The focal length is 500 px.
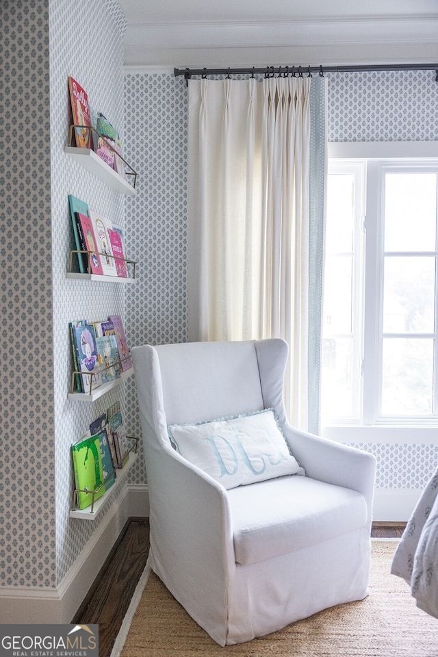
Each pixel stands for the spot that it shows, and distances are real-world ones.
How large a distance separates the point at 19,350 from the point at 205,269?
122cm

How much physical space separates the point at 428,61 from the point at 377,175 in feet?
2.13

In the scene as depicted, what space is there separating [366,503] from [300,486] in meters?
0.27

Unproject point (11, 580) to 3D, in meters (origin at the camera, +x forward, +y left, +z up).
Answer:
(1.81, 0.76, -0.92)

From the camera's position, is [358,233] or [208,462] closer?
[208,462]

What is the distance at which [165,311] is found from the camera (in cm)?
283

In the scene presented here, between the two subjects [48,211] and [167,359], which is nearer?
[48,211]

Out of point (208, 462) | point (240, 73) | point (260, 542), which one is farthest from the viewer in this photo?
point (240, 73)

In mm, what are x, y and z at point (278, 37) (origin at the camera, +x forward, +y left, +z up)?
(2684, -324, 1574)

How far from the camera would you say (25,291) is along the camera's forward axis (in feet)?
5.72

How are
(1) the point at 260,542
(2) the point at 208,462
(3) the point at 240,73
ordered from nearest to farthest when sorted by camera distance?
(1) the point at 260,542
(2) the point at 208,462
(3) the point at 240,73

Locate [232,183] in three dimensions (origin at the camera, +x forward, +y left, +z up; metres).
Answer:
(2.71, -0.07, 0.79)

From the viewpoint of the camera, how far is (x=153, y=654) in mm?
1734

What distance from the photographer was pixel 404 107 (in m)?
2.72

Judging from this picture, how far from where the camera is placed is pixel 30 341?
1751mm

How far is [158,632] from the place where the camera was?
6.06ft

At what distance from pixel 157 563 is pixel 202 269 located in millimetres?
1466

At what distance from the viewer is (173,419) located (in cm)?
222

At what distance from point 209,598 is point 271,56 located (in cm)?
266

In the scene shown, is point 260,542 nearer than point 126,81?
Yes

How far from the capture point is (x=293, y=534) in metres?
1.79

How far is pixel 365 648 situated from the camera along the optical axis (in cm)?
178

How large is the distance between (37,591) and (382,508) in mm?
1903
